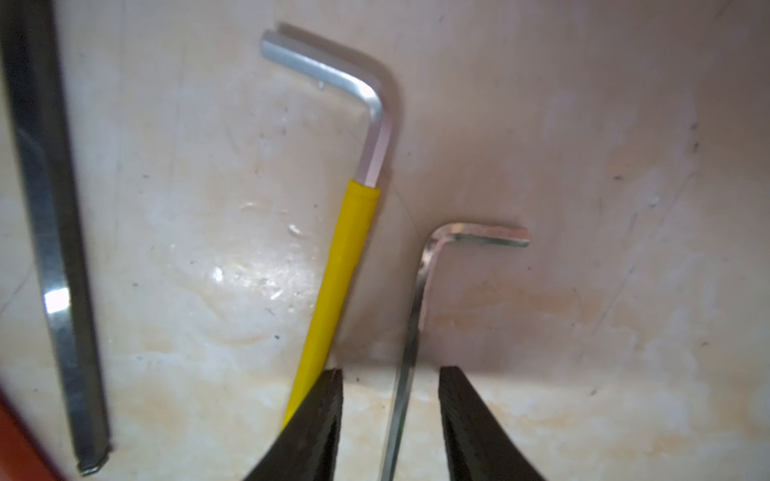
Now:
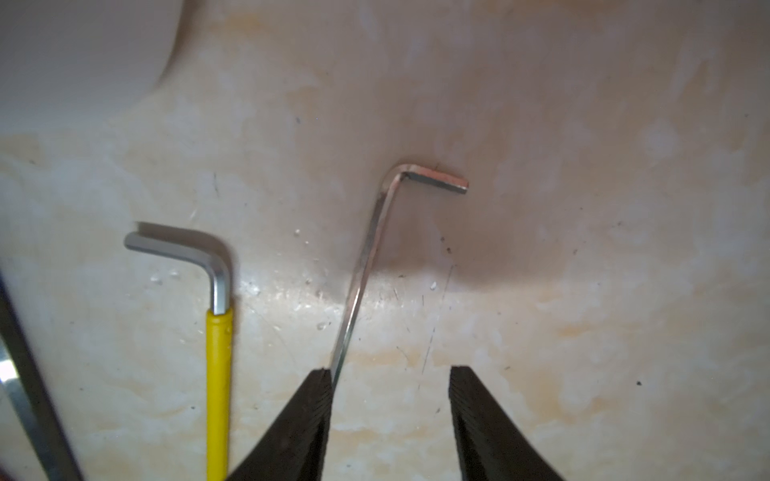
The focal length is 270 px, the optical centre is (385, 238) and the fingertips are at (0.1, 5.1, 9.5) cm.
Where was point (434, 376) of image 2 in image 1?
[607, 341]
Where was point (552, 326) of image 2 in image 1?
out of view
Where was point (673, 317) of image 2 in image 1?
out of view
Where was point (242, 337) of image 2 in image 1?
[375, 239]
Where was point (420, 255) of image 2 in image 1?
[655, 148]
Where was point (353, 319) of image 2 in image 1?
[530, 234]
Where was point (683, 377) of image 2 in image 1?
out of view
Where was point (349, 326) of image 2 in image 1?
[520, 246]
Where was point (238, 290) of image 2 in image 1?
[392, 161]
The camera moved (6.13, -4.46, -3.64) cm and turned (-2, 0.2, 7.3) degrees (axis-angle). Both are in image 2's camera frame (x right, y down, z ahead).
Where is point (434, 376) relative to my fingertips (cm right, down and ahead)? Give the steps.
Match in image 1: (607, 341)
Lens distortion: small
Corrected for the turn = (607, 341) rotated by (2, -0.2, -7.3) degrees = (614, 302)
Disparity in x = 614 - 434 = 180 px
Pixels from centre = 614 - 385 = 229 px
Depth = (focal length · move right - pixels from centre · move ahead) / disparity = (270 · 6.13 - 229 · (-3.64)) / 180 = (1655.1 - (-833.56)) / 180 = 2488.66 / 180 = 13.8 cm
Right of the camera ≈ 2.5 cm
Down from the camera ≈ 6.6 cm
From the fingertips = (right, down, depth) - fingertips = (2.5, 6.6, 13.8) - (0.1, 5.1, 9.5) = (2.4, 1.5, 4.3) cm
Between the fingers? no
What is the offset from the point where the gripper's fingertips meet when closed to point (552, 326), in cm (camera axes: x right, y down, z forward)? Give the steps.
Match in image 1: out of view, so can't triangulate
Estimated depth ≈ 13.4 cm
Right of the camera ≈ 8.3 cm
Down from the camera ≈ 4.1 cm
From the fingertips = (right, down, depth) - fingertips = (8.3, 4.1, 13.4) - (0.1, 5.1, 9.5) = (8.2, -1.0, 3.9) cm
Between the fingers? no
